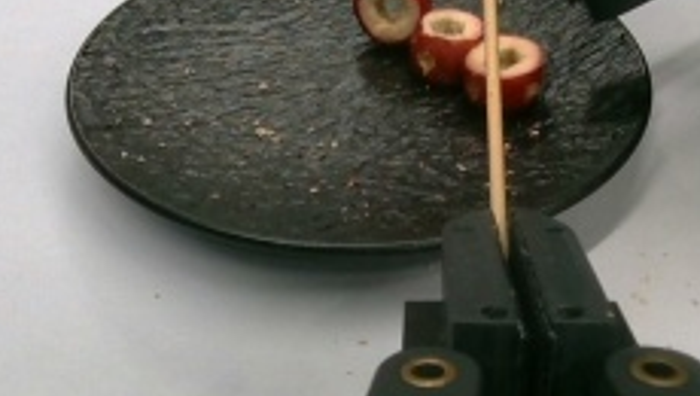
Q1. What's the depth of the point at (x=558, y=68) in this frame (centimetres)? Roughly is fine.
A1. 26 centimetres

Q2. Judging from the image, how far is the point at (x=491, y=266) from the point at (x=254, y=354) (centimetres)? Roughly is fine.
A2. 11 centimetres

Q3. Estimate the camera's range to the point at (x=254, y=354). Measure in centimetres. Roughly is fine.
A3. 18 centimetres

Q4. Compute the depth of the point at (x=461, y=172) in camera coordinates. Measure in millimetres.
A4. 216 millimetres

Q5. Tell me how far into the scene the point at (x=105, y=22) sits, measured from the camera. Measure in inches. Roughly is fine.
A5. 11 inches

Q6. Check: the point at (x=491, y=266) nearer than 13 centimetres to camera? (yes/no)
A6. yes

